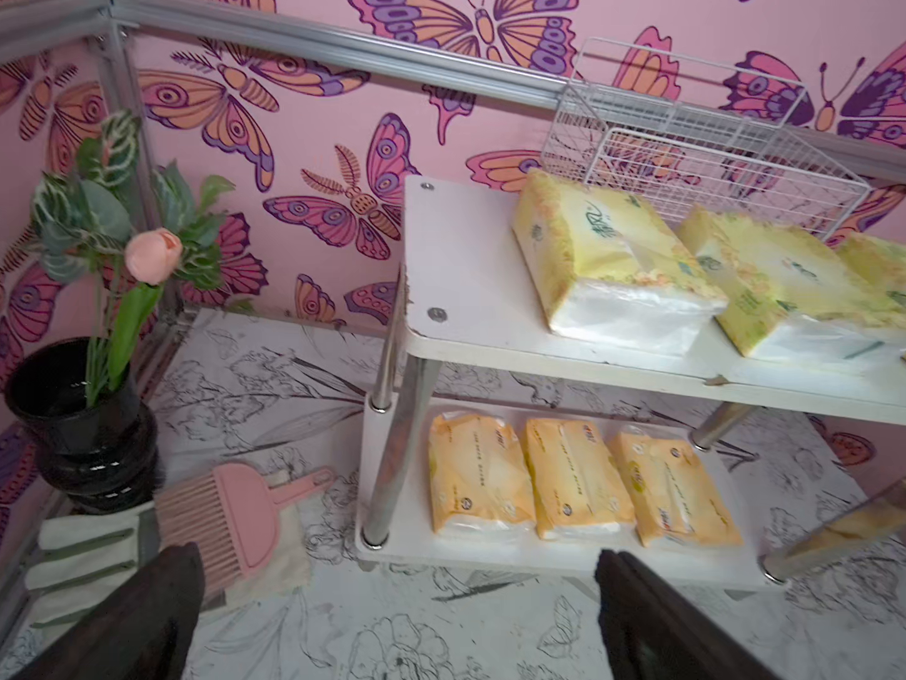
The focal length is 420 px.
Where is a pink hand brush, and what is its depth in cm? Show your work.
Location: (221, 508)
Edge pixels: (222, 464), (272, 554)
Size in pixels = √((272 − 222)² + (554 − 464)²) = 103 px
Actual size ≈ 11.2 cm
Depth = focal length × actual size ÷ size in pixels = 420 × 11.2 ÷ 103 = 45.7 cm
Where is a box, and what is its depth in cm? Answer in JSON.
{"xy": [626, 289], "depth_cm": 22.8}
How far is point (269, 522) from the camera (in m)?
0.48
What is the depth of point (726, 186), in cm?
57.4
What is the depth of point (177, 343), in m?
0.64
